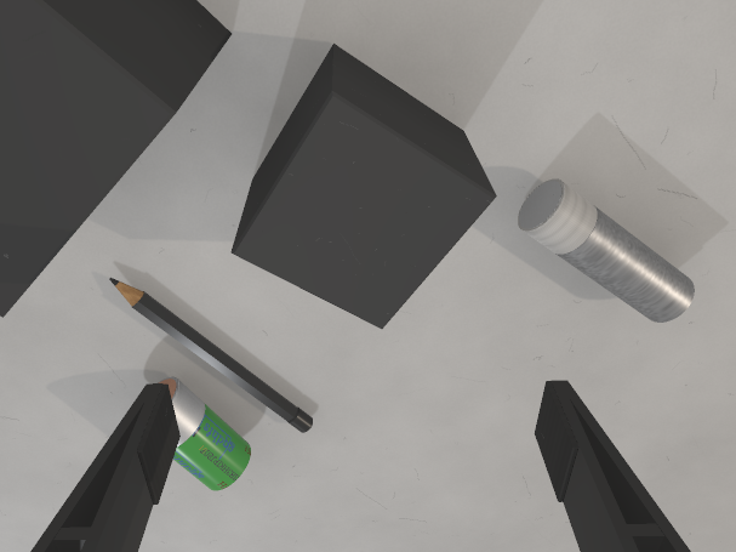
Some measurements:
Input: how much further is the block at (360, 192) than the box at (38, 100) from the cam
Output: 4.0 centimetres
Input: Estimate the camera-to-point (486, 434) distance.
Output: 28.3 centimetres
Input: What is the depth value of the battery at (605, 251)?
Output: 20.2 centimetres
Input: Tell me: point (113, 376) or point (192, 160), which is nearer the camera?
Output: Point (192, 160)
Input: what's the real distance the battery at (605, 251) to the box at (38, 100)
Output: 17.3 centimetres
